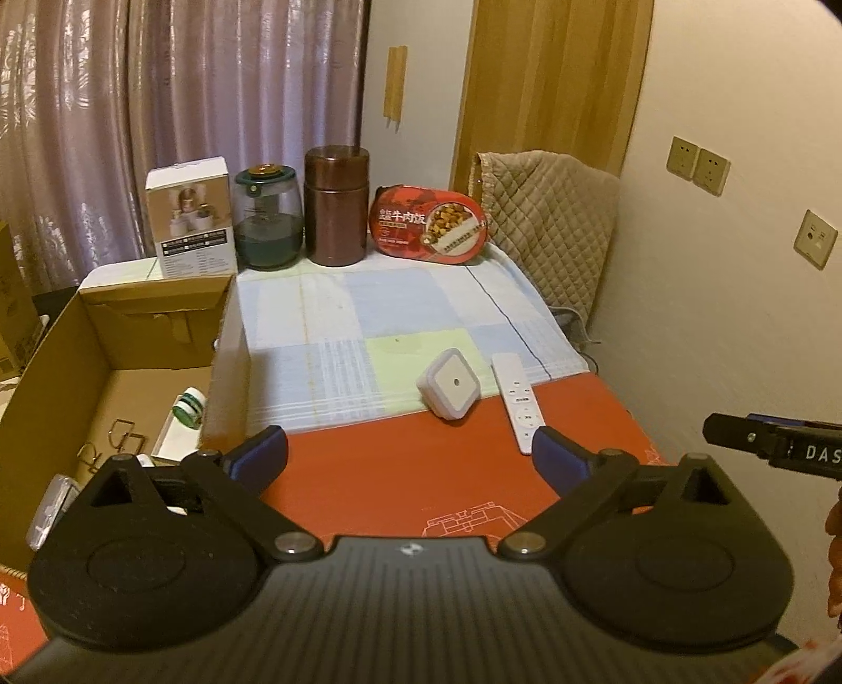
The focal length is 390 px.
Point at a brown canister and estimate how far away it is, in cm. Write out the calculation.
Pixel: (337, 205)
Endpoints: (303, 205), (368, 205)
Span in pixels = 368 − 303 = 65 px
Actual span ≈ 10.9 cm
Depth = focal length × actual span ÷ span in pixels = 390 × 10.9 ÷ 65 = 65.4 cm
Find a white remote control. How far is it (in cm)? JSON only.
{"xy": [519, 402], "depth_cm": 43.7}
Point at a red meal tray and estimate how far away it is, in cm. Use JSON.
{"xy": [429, 224], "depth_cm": 67.3}
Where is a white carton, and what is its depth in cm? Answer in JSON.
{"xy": [192, 218], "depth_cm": 51.0}
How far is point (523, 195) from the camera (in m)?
0.766
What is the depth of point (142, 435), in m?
0.348
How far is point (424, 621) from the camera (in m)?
0.043
